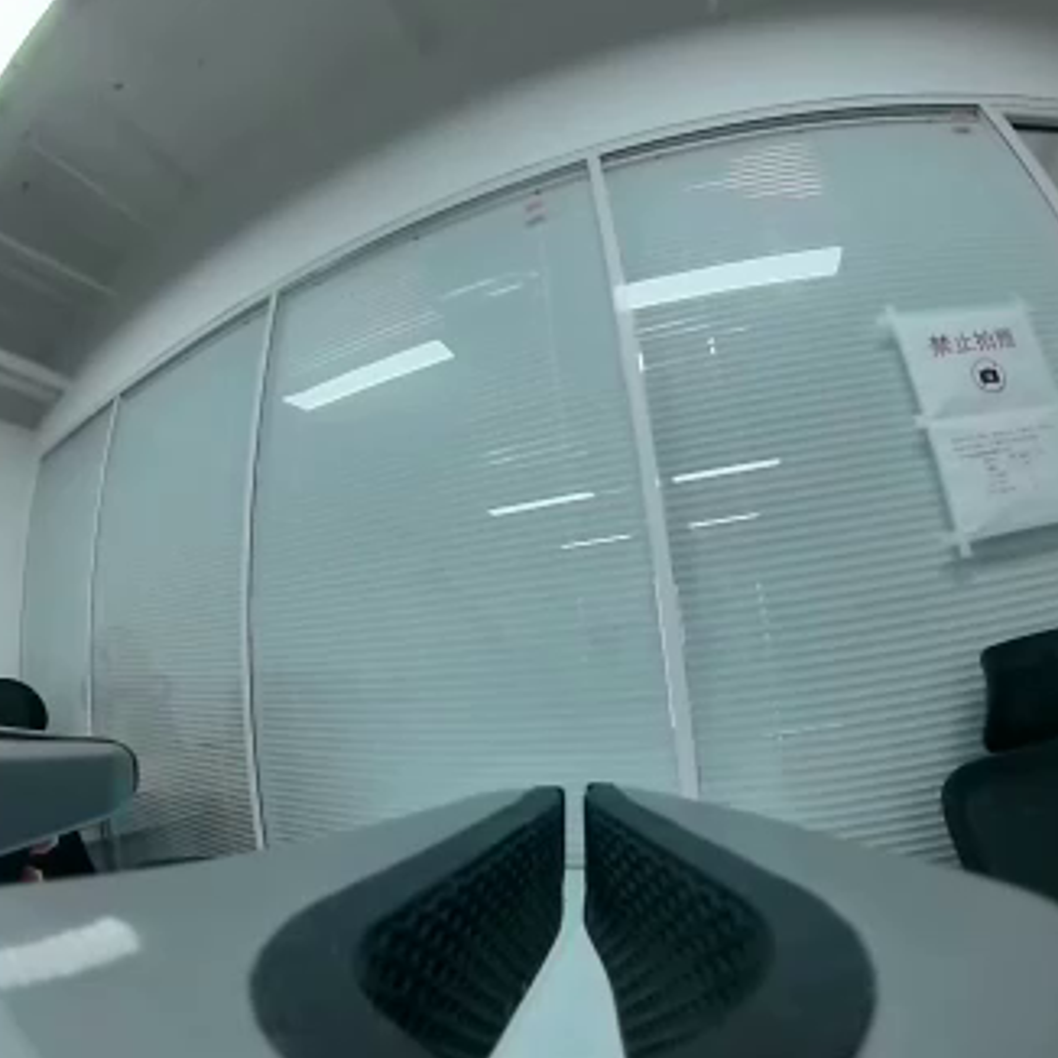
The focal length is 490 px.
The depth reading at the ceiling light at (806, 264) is 0.945 m.
